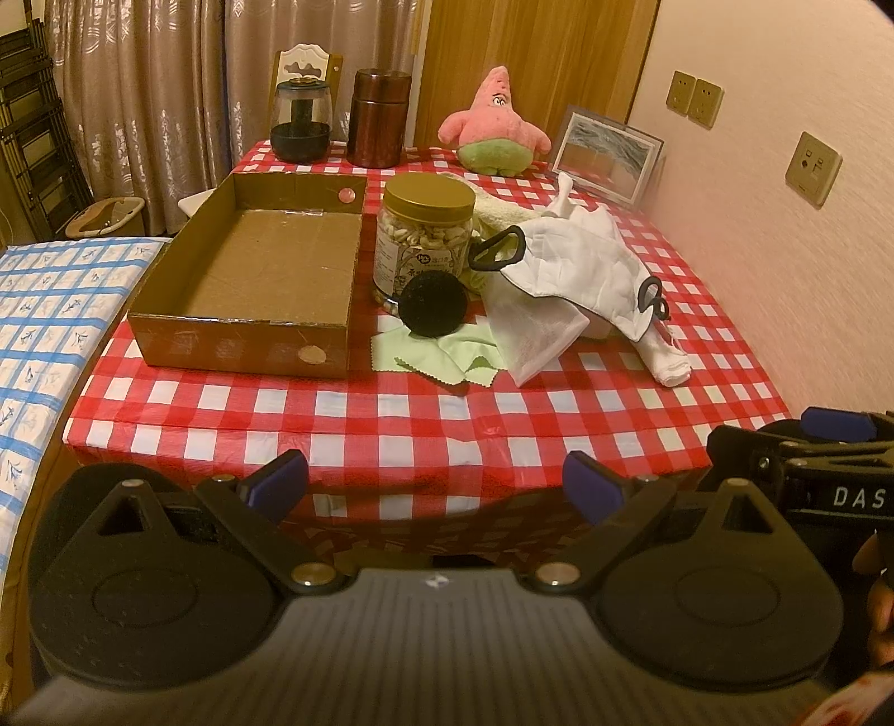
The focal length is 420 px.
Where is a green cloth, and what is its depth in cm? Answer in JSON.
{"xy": [430, 354], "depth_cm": 39.8}
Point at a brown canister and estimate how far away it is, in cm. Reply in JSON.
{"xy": [377, 117], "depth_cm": 68.2}
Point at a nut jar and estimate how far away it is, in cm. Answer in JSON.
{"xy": [427, 234], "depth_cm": 39.0}
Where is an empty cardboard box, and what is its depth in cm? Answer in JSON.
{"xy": [262, 279], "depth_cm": 45.7}
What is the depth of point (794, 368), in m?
0.421
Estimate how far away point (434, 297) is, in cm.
40.2
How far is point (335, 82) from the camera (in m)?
1.066
